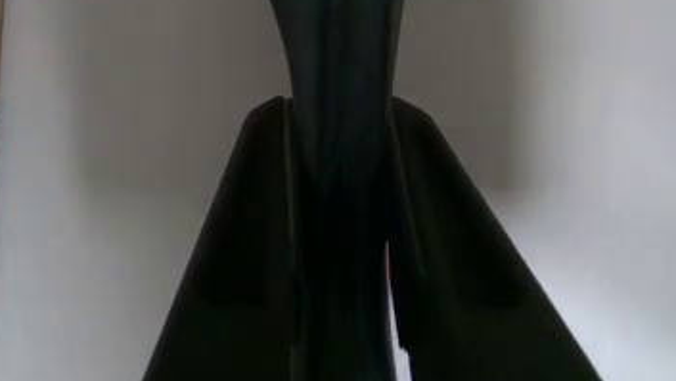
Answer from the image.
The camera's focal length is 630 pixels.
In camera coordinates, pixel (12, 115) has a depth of 14.0 centimetres.
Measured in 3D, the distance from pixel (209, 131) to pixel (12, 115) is 4.7 centimetres.
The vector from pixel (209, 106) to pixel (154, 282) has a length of 4.9 centimetres.
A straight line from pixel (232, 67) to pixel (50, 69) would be 4.3 centimetres long.
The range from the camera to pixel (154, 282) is 15.7 centimetres.
